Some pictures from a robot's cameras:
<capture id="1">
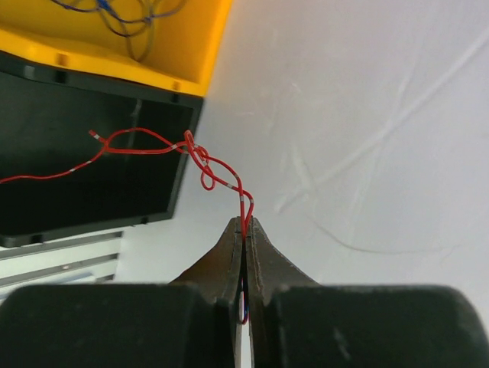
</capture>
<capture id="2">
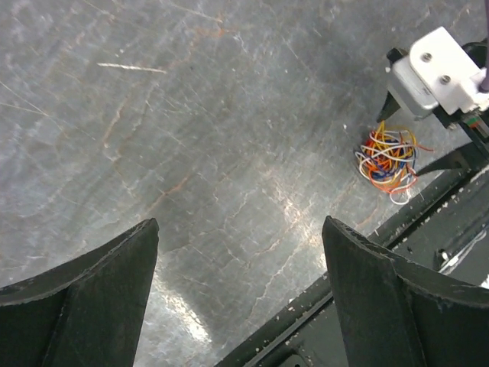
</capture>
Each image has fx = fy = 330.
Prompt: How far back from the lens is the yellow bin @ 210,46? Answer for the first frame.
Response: 27.6 centimeters.

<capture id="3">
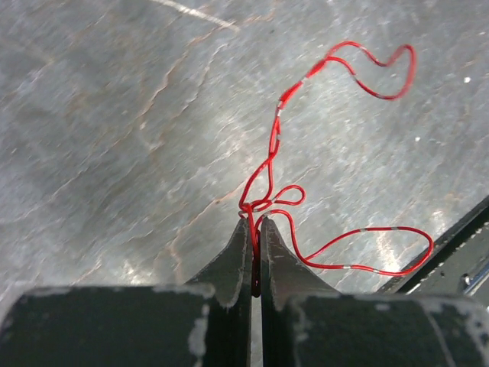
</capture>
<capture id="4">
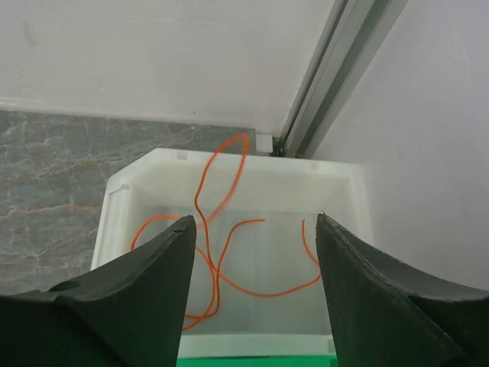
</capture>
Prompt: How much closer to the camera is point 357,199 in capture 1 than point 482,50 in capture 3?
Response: 14.5 centimeters.

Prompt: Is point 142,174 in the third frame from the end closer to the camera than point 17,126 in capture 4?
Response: No.

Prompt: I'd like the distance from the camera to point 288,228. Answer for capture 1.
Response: 24.5 centimeters.

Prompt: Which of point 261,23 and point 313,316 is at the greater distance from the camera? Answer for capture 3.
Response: Point 261,23.

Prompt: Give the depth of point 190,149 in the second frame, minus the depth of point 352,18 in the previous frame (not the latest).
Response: 7.3 centimeters.

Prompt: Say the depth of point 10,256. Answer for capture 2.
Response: 31.9 centimeters.

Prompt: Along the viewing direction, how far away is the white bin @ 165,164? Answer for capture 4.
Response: 21.6 centimeters.

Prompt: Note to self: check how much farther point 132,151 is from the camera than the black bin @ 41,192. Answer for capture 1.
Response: 5.6 centimeters.

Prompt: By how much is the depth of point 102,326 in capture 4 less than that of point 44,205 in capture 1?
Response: 19.6 centimeters.

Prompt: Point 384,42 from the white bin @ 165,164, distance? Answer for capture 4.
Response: 15.6 centimeters.

